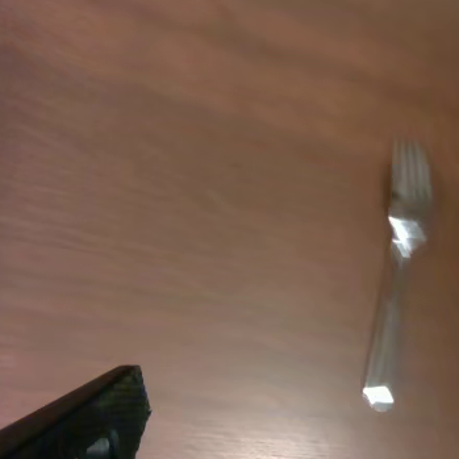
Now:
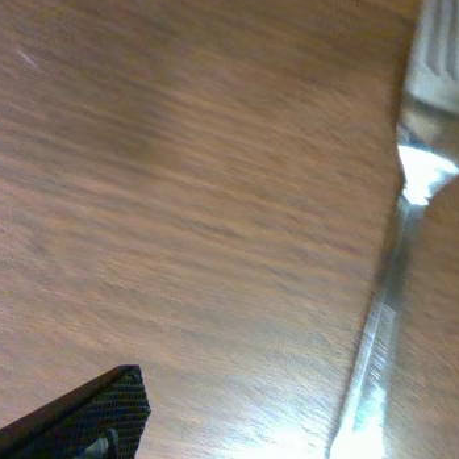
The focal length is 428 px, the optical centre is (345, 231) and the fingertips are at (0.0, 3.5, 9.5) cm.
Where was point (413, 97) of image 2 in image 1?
[397, 193]
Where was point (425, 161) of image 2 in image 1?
[403, 223]
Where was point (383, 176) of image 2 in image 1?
[382, 234]
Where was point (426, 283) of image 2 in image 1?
[414, 300]
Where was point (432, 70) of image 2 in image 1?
[404, 181]
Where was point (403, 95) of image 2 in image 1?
[391, 193]
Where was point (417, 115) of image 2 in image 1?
[398, 201]
